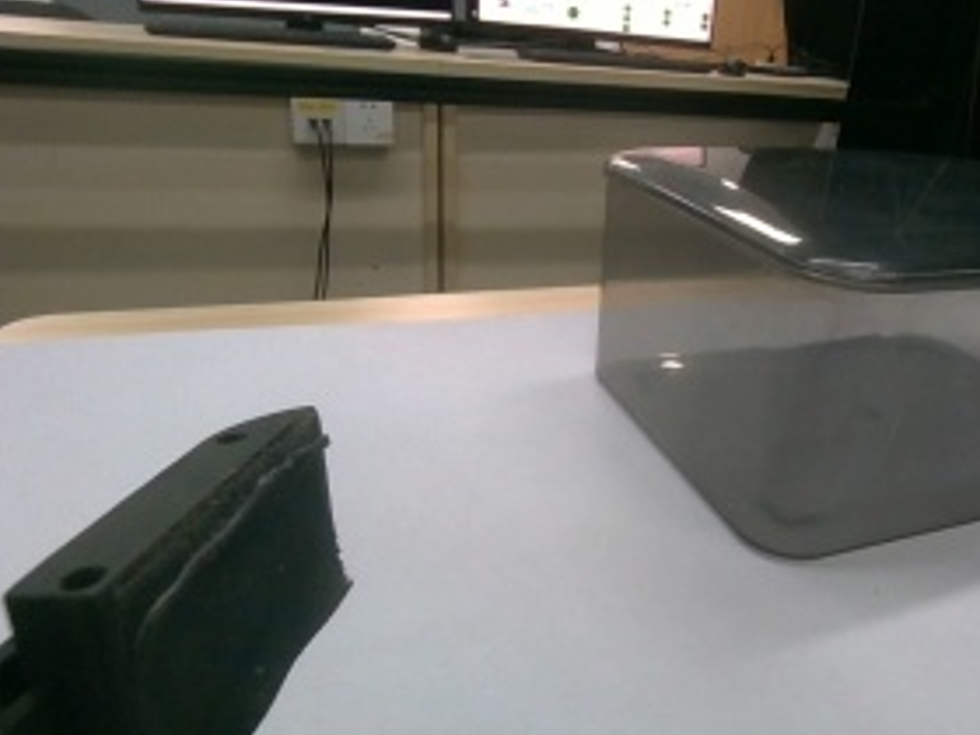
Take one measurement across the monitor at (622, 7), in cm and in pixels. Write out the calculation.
Physical size ≈ 57.5 cm
Endpoints: (470, 7), (712, 7)
Apparent size = 712 − 470 = 242 px
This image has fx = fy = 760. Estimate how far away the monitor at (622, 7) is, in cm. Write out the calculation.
Distance = focal length × physical size / apparent size = 760 × 57.5 / 242 = 180.6 cm
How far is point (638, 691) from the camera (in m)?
0.20
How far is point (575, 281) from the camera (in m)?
1.70
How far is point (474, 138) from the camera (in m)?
1.46
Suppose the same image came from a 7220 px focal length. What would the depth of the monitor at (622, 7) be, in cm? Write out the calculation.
Distance = focal length × physical size / apparent size = 7220 × 57.5 / 242 = 1715.5 cm
